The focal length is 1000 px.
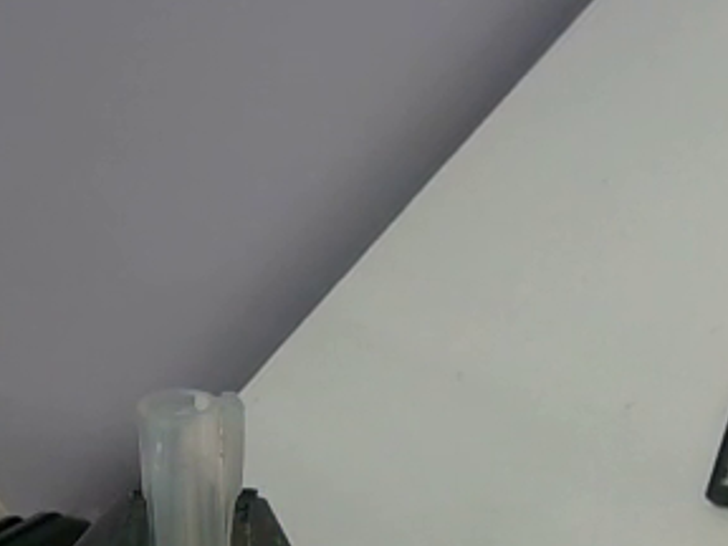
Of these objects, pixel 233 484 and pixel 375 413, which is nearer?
pixel 233 484

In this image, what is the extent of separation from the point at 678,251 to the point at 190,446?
51.8cm

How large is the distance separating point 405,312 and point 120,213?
0.217 metres

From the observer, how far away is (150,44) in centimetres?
70.5

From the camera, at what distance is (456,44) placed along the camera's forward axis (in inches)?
33.85

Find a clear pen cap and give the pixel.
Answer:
[188,504]

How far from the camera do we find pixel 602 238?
65.8 cm

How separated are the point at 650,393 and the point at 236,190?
1.167ft

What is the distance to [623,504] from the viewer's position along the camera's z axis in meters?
0.508

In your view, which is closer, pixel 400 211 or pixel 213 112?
pixel 213 112

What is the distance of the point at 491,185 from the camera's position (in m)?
0.764

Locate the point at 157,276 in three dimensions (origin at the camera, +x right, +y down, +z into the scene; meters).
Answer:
(-0.156, 0.003, 0.742)

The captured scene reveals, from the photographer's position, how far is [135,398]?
75.0 cm

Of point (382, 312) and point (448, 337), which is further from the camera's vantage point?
point (382, 312)

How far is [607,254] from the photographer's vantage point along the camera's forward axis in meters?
0.645

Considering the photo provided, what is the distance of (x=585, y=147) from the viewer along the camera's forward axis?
2.410 ft

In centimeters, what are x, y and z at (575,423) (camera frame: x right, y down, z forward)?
(11.5, 8.4, 56.1)

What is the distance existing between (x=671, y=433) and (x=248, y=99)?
1.307 ft
